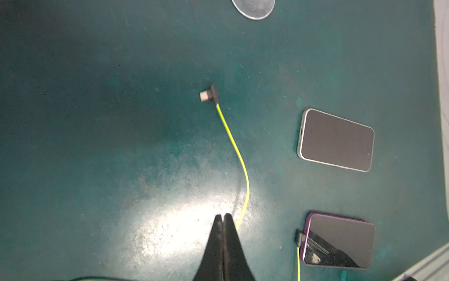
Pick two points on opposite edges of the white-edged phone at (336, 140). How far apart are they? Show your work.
Actual size ~ 7.5 cm
Endpoints: (331, 165), (341, 117)
Size in pixels = sqrt((341 - 331)**2 + (165 - 117)**2) = 49 px
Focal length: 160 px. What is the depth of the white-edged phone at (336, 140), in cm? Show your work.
Distance from the camera = focal length * actual size / size in pixels = 160 * 7.5 / 49 = 24.5 cm
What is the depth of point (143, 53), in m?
0.172
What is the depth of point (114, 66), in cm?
16.4
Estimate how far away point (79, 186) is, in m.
0.156
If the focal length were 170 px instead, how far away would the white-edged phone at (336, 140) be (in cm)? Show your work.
Distance from the camera = focal length * actual size / size in pixels = 170 * 7.5 / 49 = 26.0 cm
